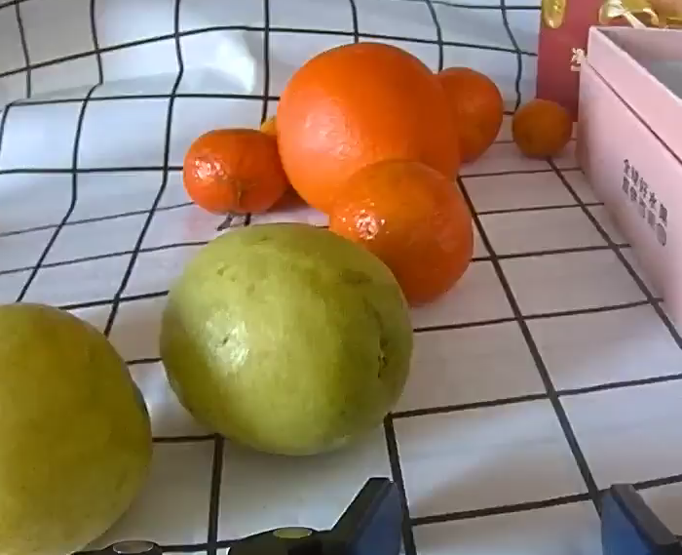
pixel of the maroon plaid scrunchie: Not in this picture.
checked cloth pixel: x=155, y=8
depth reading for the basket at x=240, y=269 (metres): Can't see any basket.
